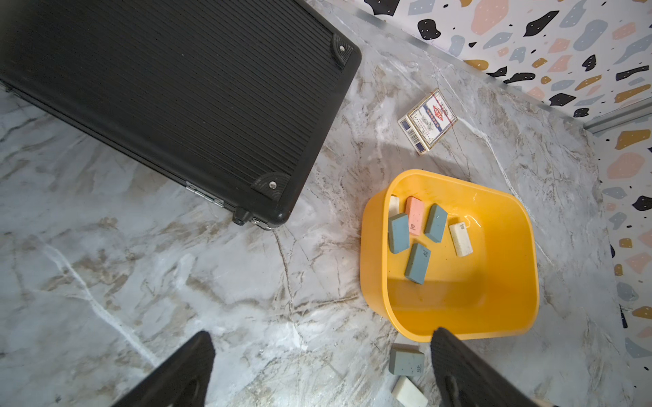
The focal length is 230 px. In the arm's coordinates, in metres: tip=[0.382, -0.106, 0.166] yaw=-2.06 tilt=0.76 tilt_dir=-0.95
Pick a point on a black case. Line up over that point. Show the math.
Black case: at (176, 89)
Spot straight below the gripper: (264, 293)
Error right in the picture ≈ -0.083 m
Error up in the picture ≈ 0.152 m
Picture right, in the arm's axes = (cos(yaw), sin(yaw)) = (cos(-2.06), sin(-2.06)) = (-0.470, -0.883)
Picture up, in the arm's axes = (-sin(yaw), cos(yaw)) = (0.883, -0.470)
Move = error right × picture right + error up × picture up = -0.083 × (-0.470, -0.883) + 0.152 × (0.883, -0.470) = (0.173, 0.002) m
Goal = tip + move = (0.382, -0.106) + (0.173, 0.002) = (0.555, -0.104) m
Distance to move = √(0.173² + 0.002²) = 0.173 m
Lined up before moving (within 0.02 m)? 0.173 ≥ 0.02, so no
